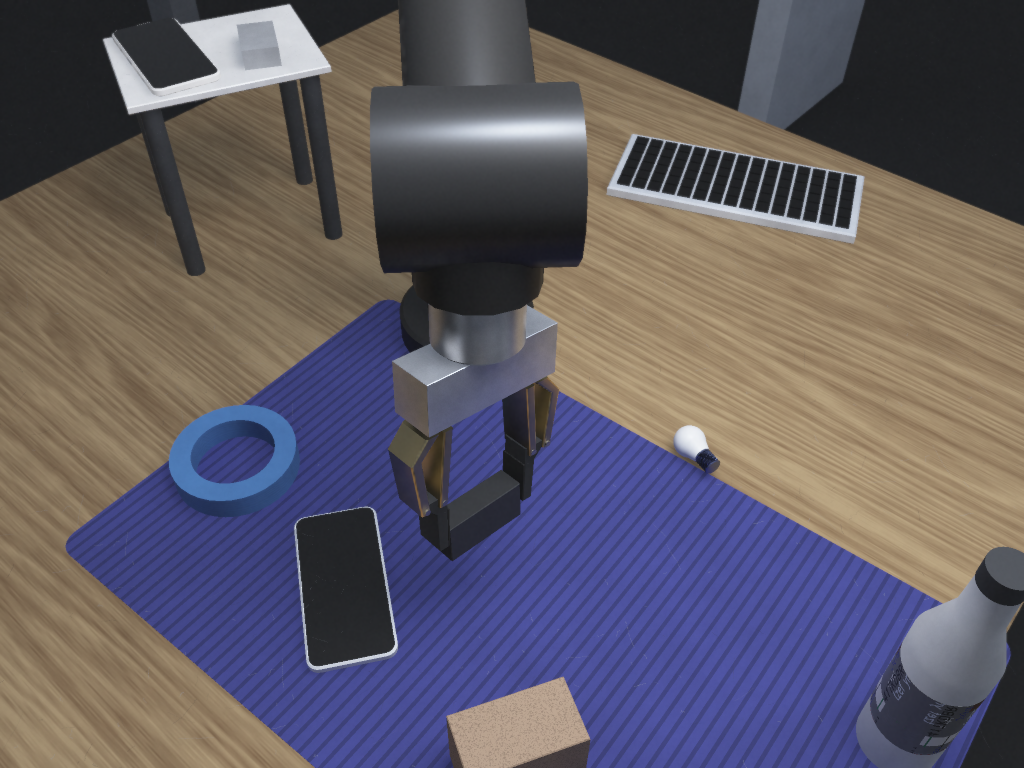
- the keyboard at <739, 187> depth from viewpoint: 1204mm
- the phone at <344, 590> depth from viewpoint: 813mm
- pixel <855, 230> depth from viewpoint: 1151mm
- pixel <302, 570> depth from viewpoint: 826mm
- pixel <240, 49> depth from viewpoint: 1020mm
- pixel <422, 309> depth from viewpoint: 1016mm
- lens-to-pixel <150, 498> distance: 888mm
